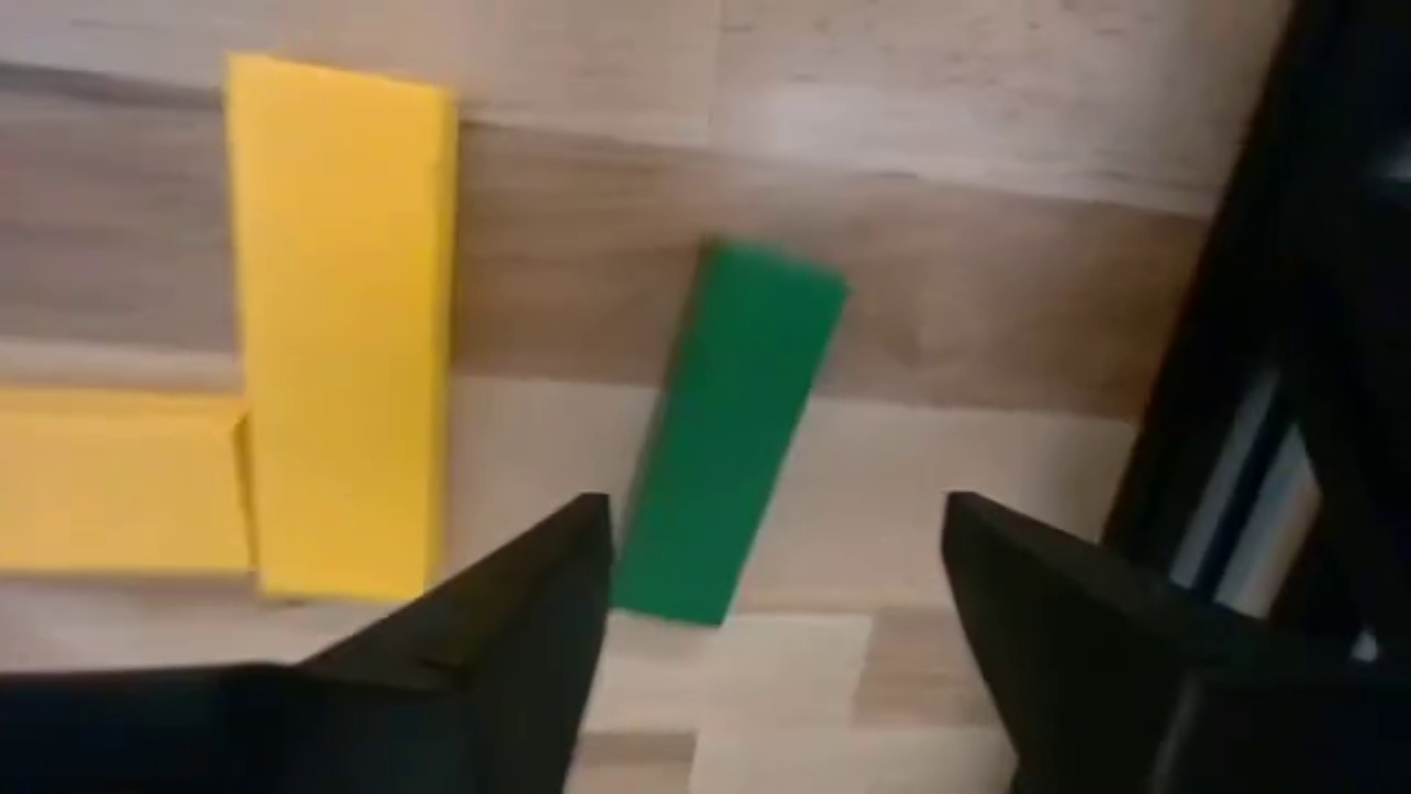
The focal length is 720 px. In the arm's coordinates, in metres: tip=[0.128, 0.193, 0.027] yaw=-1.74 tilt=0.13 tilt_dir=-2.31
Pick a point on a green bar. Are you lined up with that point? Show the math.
Green bar: at (730, 431)
Spot straight below the gripper: (760, 432)
Gap right in the picture ~ -0.005 m
Gap up in the picture ~ 0.000 m
Picture right, in the arm's axes = (cos(yaw), sin(yaw)) = (cos(-1.74), sin(-1.74)) = (-0.168, -0.986)
Picture up, in the arm's axes = (-sin(yaw), cos(yaw)) = (0.986, -0.168)
Move = gap right * picture right + gap up * picture up = -0.005 * (-0.168, -0.986) + 0.000 * (0.986, -0.168) = (0.001, 0.005) m
Target = tip + move = (0.128, 0.193) + (0.001, 0.005) = (0.129, 0.198) m
Length of the move = sqrt(0.001**2 + 0.005**2) = 0.005 m
Lined up (within 0.02 m)? 0.005 < 0.02, so yes
